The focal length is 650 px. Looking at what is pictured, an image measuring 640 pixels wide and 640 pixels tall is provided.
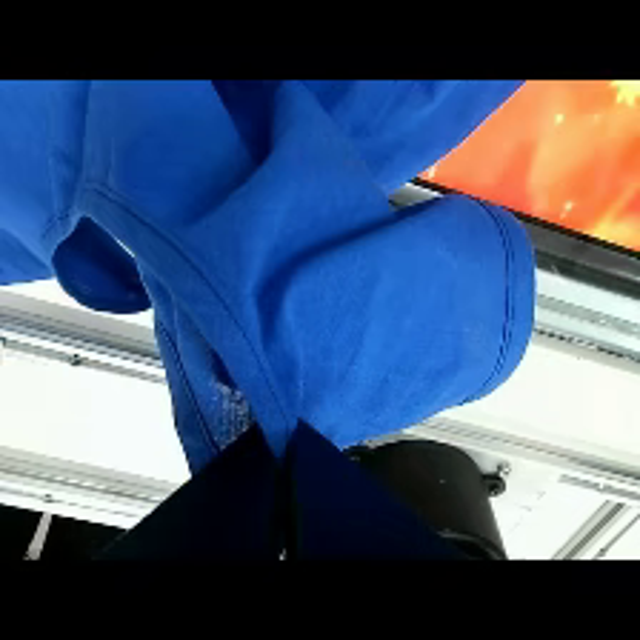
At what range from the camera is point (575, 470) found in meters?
0.467

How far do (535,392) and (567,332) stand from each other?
0.158 feet

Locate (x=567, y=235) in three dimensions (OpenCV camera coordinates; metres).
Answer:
(0.159, -0.066, 0.361)

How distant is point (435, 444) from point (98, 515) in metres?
0.263

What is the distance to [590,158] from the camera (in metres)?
0.328

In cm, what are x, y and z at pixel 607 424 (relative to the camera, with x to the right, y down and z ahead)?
(22.2, 4.7, 44.3)

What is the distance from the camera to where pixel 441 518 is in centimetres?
39.0

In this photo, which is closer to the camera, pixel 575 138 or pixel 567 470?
pixel 575 138

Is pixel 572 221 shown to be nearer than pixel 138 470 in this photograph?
Yes

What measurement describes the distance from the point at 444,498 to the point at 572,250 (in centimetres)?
16.4

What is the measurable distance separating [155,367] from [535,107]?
0.844 ft

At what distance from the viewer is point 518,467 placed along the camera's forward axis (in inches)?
18.19

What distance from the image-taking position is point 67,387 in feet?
1.412

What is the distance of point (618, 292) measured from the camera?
14.94 inches

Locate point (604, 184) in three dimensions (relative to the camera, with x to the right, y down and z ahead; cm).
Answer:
(16.7, -8.7, 33.6)

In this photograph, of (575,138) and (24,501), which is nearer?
(575,138)

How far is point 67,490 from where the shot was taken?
1.617 ft

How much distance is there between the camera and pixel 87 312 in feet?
1.305

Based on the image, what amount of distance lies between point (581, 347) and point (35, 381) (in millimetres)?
345

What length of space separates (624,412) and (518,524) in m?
0.122

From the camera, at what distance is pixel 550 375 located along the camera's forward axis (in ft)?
1.366
